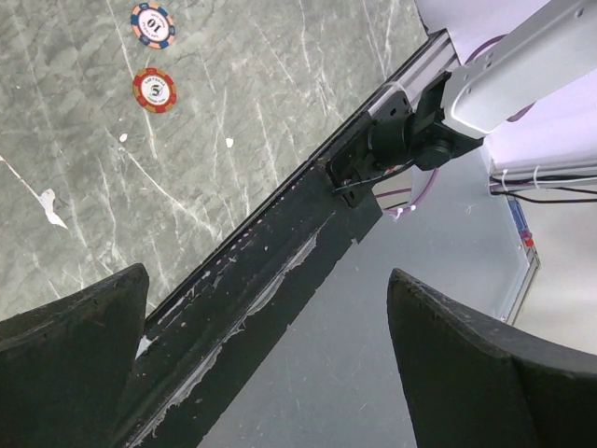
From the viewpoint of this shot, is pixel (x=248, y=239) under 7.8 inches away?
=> no
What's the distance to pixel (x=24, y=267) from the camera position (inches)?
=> 11.5
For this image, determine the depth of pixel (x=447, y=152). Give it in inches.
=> 17.4
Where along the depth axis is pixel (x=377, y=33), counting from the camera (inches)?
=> 22.5
